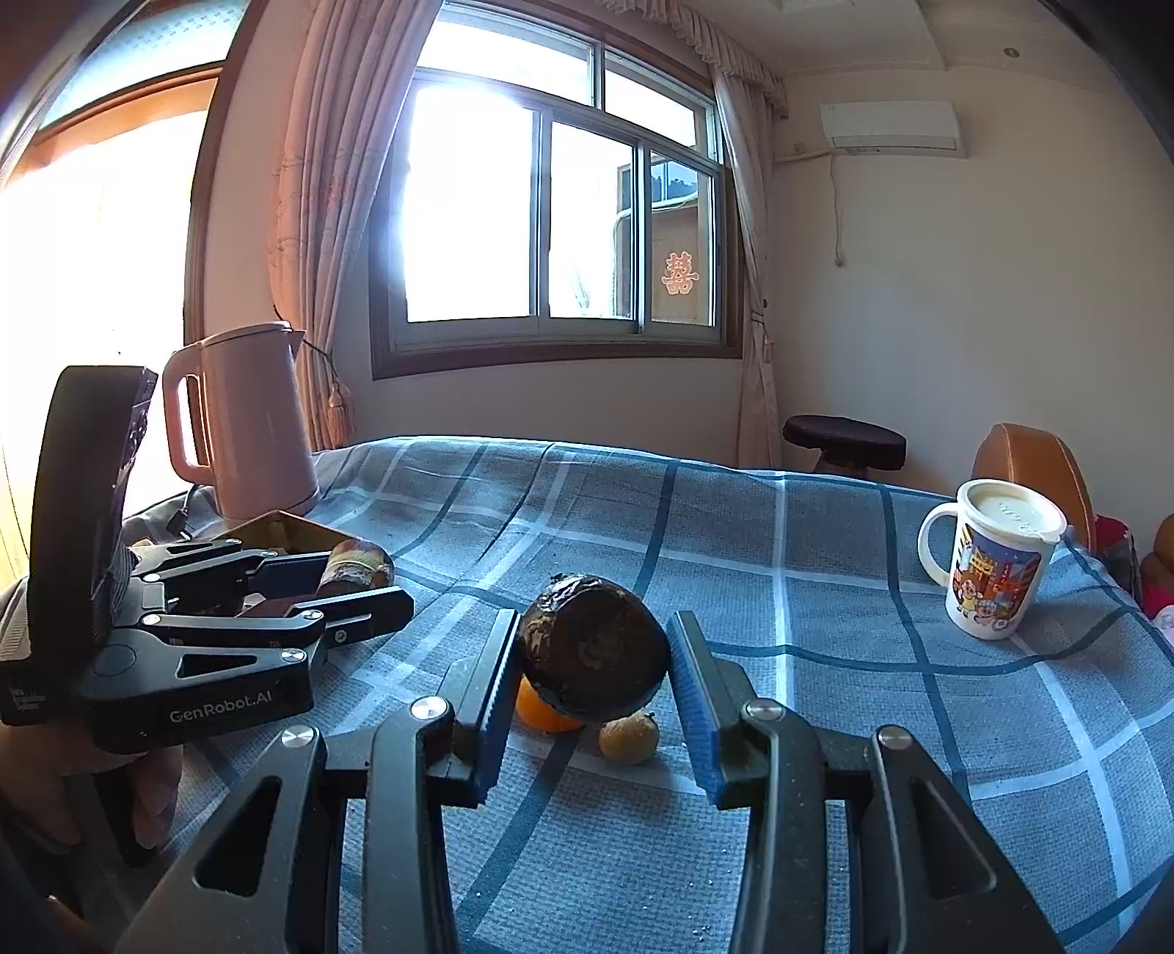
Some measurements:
(1) From the camera, how far is the small orange? Round it.
Solution: 8 inches from the camera.
(2) please estimate depth for the pink kettle
Round it.
Solution: The camera is 16 inches from the pink kettle.
